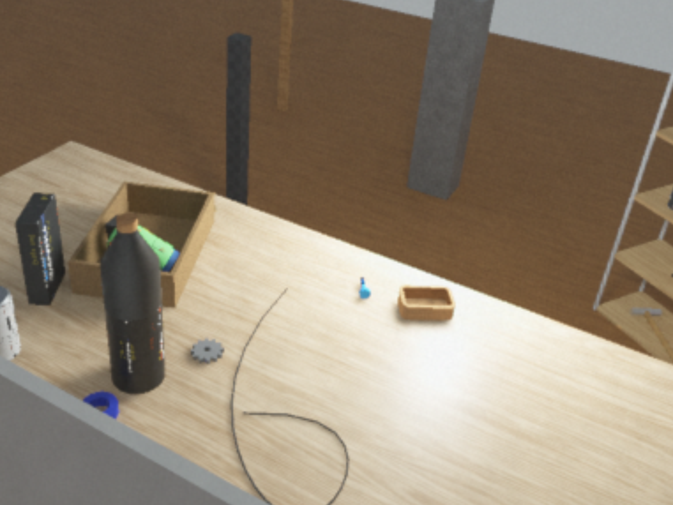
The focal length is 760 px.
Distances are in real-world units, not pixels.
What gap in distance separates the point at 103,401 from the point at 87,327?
195 millimetres

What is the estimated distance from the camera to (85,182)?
68.78 inches

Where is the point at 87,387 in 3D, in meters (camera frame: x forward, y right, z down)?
(1.237, -0.404, 0.219)

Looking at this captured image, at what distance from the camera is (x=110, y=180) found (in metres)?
1.762

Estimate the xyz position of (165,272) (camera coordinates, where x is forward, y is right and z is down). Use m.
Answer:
(1.377, -0.311, 0.037)

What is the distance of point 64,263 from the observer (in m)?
1.456

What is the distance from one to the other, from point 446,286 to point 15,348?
0.786 m

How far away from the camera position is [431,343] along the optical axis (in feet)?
4.587

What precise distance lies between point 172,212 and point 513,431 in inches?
33.06

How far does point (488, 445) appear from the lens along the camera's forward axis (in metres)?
1.217

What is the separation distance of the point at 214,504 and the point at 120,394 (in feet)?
1.749

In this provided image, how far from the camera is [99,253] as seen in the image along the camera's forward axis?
1516mm

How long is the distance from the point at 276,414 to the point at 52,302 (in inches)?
19.33

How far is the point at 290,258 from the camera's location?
1.572 m

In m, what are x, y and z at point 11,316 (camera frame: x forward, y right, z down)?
(1.231, -0.530, 0.105)

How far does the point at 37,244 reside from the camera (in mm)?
1309

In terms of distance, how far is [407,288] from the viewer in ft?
4.855
